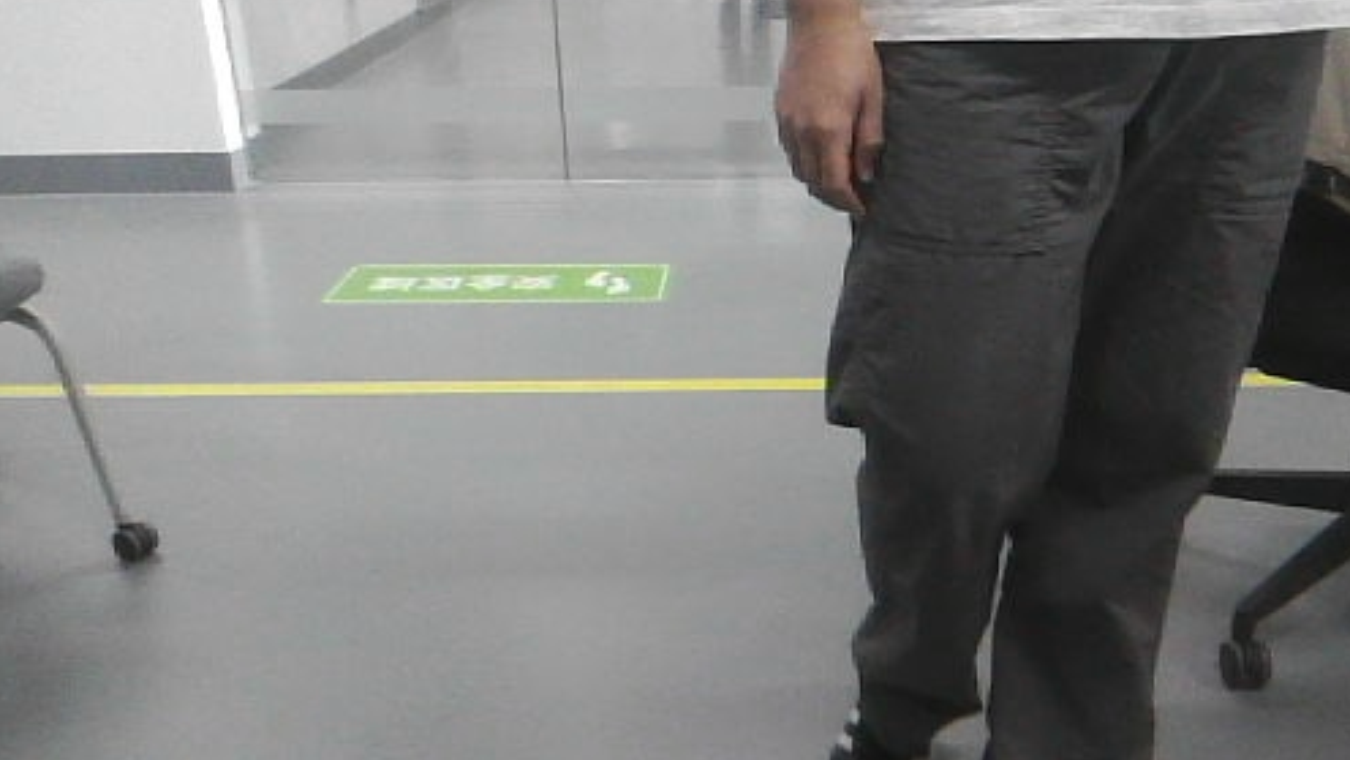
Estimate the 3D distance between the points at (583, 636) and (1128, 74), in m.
1.078
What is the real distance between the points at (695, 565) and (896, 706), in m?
0.588
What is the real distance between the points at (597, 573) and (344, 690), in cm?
39.5
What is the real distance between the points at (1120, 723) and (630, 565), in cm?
87.0
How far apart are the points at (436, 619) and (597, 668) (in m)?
0.251
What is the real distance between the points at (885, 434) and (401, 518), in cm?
120.5
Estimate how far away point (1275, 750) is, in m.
1.494
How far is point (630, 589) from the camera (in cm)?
187.6
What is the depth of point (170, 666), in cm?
170.6
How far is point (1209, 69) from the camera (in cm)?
97.1
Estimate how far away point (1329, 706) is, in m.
1.556
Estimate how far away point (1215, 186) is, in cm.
100.3
